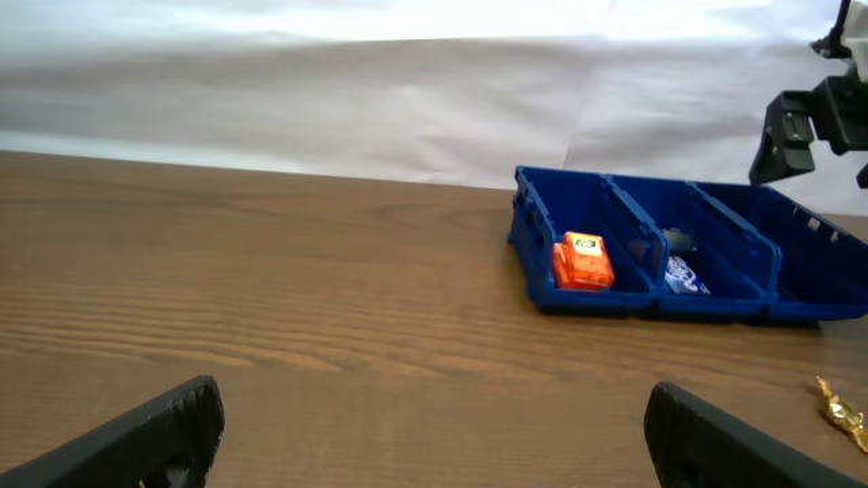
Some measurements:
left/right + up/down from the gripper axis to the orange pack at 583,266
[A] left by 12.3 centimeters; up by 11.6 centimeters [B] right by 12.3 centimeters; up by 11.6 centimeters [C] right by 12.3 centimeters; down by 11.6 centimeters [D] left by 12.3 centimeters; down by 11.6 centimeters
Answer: [C]
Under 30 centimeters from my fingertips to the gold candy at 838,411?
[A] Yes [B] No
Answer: [B]
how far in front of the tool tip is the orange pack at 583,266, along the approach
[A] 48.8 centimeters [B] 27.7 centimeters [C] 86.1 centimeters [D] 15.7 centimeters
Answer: [B]
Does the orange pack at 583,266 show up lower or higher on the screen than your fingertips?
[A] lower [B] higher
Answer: [B]
